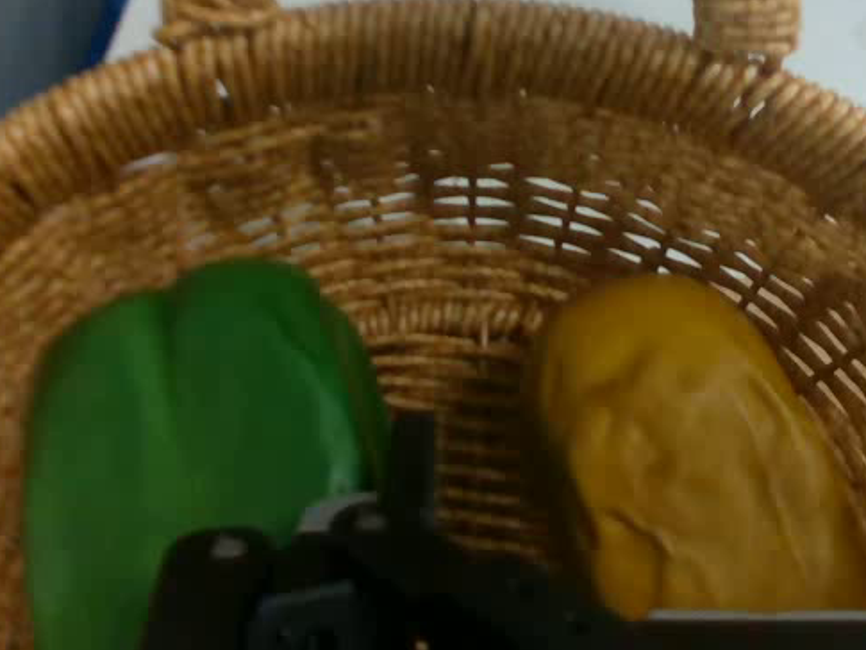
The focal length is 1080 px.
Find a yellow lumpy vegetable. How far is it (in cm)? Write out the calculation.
Pixel: (688, 438)
Opposite edges: (580, 499), (819, 421)
Span in pixels = √((819 − 580)² + (499 − 421)²) = 251 px
True span ≈ 4.6 cm
Depth = focal length × true span ÷ span in pixels = 1080 × 4.6 ÷ 251 = 19.8 cm
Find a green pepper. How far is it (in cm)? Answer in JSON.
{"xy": [190, 431], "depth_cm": 18.4}
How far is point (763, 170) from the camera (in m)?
0.205
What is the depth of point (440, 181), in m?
0.231
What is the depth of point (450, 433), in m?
0.244
